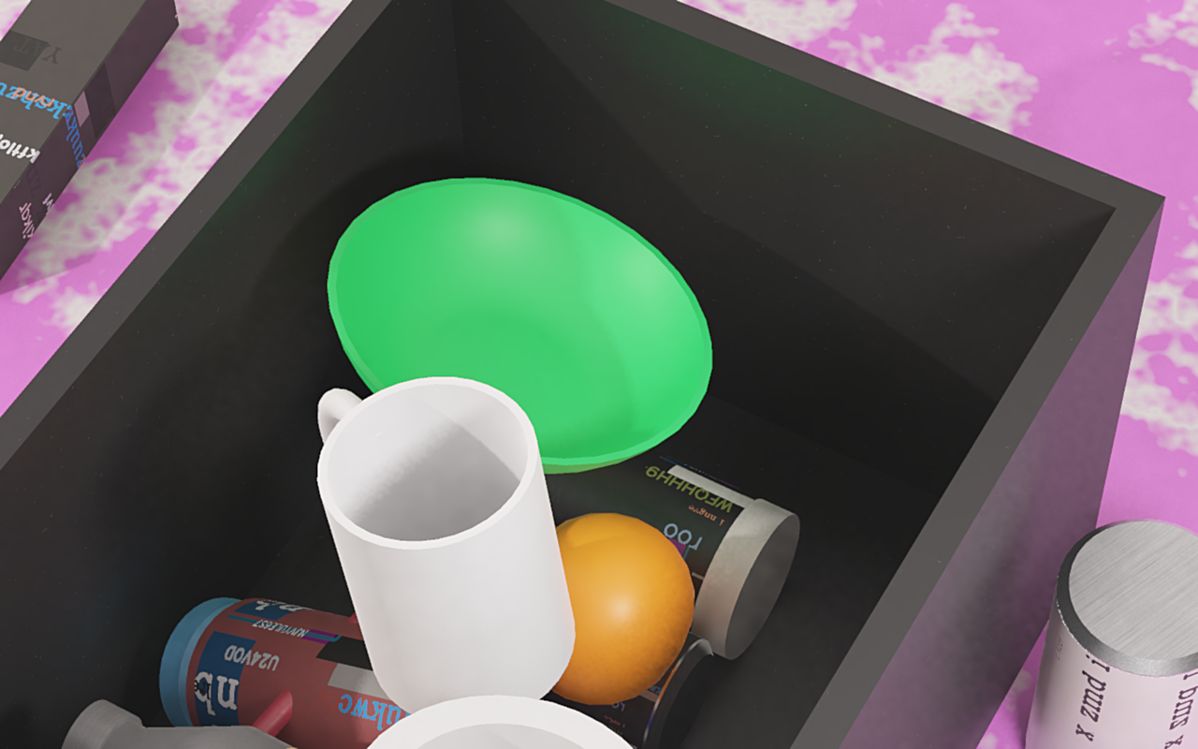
### whats closer to the camera the mug near 463,584 or the bowl near 524,313
mug

### Which is closest to the camera between the surface at 554,488 and the surface at 889,691?
surface at 889,691

### Estimate the camera's range to the surface at 446,589. Report lengths in cm. No need to be exact. Leave out the unit.
93

### whats closer to the camera the surface at 109,522 or the surface at 719,473
surface at 109,522

### How much distance separates the camera from the surface at 669,599, in cm? No need to be exact. Leave out the unit.
105

